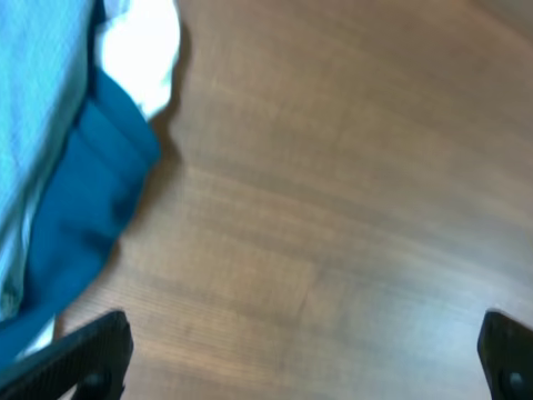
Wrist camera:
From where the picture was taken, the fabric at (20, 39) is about 8.0 inches away.
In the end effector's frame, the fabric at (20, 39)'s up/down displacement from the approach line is 2.6 inches up.
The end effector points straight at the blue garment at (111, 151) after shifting 4.5 inches left and 0.2 inches up.
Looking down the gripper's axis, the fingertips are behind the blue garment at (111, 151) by 5.2 inches.
